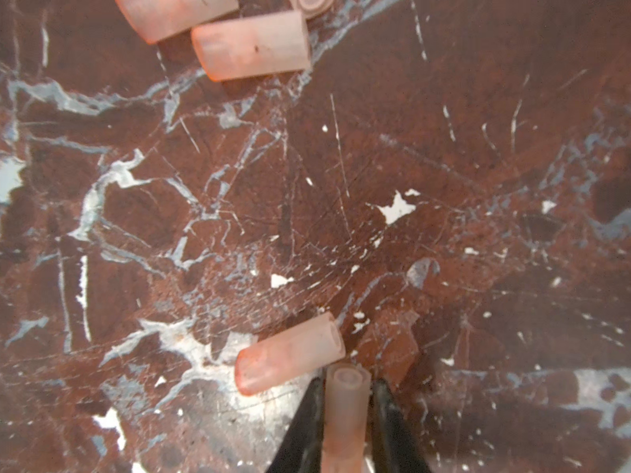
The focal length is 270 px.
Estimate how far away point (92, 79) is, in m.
0.103
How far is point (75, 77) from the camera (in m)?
0.103
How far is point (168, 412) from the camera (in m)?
0.105
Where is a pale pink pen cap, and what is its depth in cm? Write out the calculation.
Pixel: (308, 347)
Edge pixels: (235, 378), (339, 332)
Size in the image = sqrt((339 - 235)^2 + (378 - 332)^2) = 114 px
Physical size ≈ 4.1 cm
Distance from the camera = focal length * physical size / size in the image = 270 * 4.1 / 114 = 9.7 cm
